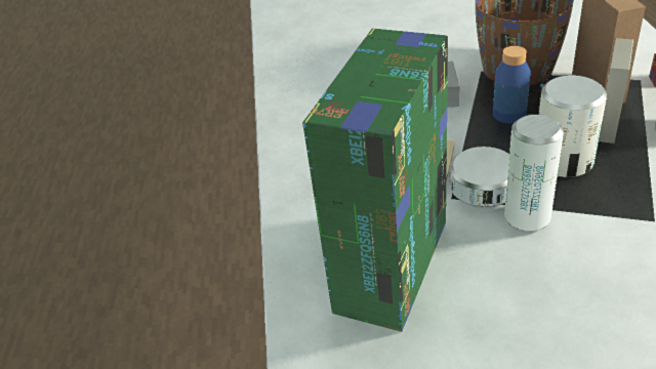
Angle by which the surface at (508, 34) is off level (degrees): 85
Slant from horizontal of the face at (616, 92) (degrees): 90
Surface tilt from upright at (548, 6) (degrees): 6
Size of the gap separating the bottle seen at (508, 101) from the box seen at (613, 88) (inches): 3.9
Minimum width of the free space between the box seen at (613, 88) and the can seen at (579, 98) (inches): 1.1
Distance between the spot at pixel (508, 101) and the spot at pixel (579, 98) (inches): 5.8
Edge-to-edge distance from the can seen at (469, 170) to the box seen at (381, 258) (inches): 1.6
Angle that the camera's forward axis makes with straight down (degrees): 51
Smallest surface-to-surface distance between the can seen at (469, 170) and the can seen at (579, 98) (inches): 1.4
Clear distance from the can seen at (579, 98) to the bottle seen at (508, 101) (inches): 2.6
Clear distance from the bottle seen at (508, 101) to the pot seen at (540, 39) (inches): 1.6
